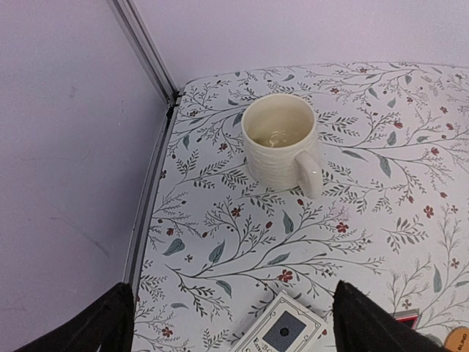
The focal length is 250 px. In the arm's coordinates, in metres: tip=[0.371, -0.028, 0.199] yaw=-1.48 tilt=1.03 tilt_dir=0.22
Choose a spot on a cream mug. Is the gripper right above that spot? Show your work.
Cream mug: at (279, 124)
Where the gripper would land: (268, 309)
Offset right in the picture ~ 0.032 m
Offset up in the picture ~ 0.234 m
Picture right, in the arm's axes = (cos(yaw), sin(yaw)) = (cos(-1.48), sin(-1.48)) = (0.091, -0.996)
Picture up, in the arm's axes = (-sin(yaw), cos(yaw)) = (0.996, 0.091)
Move = offset right * picture right + offset up * picture up = 0.032 * (0.091, -0.996) + 0.234 * (0.996, 0.091) = (0.236, -0.011) m
Target = tip + move = (0.371, -0.028) + (0.236, -0.011) = (0.607, -0.039) m
Length of the move = sqrt(0.236**2 + (-0.011)**2) = 0.236 m
Lined up (within 0.02 m)? 0.236 >= 0.02, so no
